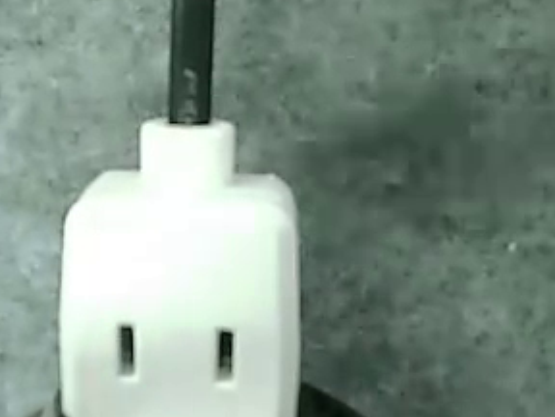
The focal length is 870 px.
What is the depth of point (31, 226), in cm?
14.2
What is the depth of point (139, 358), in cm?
11.0
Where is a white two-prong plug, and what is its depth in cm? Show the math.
Location: (182, 246)
Opposite edges: (60, 340), (297, 340)
Apparent size = 297 − 60 = 237 px
Physical size ≈ 3.0 cm
Depth = focal length × physical size / apparent size = 870 × 3.0 / 237 = 11.0 cm
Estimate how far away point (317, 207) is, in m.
0.143
